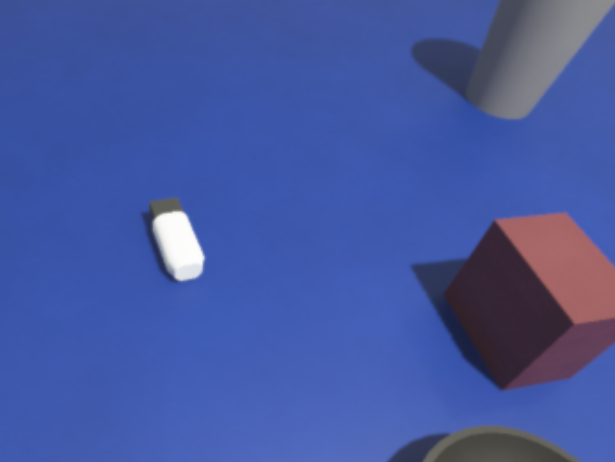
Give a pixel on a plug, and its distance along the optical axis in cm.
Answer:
(176, 238), 25.0 cm

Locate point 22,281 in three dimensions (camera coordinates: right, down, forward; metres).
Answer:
(-0.138, 0.024, 0.229)

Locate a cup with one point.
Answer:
(543, 22)

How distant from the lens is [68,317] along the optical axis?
0.725ft

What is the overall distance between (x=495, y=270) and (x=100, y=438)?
0.611 ft

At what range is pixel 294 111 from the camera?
0.382 meters

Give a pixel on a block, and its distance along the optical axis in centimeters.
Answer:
(541,301), 22.4 centimeters

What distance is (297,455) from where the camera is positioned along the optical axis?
200 mm

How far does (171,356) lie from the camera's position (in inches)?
8.63

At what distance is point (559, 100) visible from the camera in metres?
0.467

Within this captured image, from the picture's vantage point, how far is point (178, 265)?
0.790ft

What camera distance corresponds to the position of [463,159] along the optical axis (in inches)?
14.92

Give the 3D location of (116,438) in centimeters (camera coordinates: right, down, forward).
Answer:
(-7.6, 8.2, 18.7)

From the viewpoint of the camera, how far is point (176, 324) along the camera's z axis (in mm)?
232
